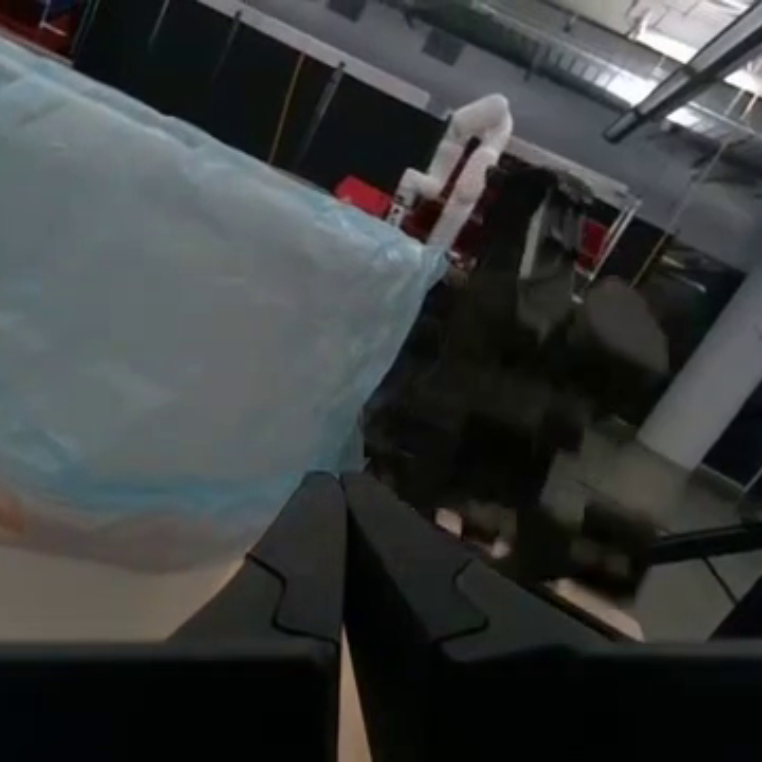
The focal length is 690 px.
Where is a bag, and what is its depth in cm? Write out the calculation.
Position in the image: (121, 310)
Edge pixels: (6, 542), (186, 126)
Apparent span = √((186 − 6)² + (542 − 126)²) = 453 px
Physical span ≈ 13.4 cm
Depth = focal length × physical span / apparent span = 690 × 13.4 / 453 = 20.4 cm
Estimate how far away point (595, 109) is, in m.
4.507
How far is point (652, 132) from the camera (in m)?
4.471
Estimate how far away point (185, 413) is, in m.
0.207
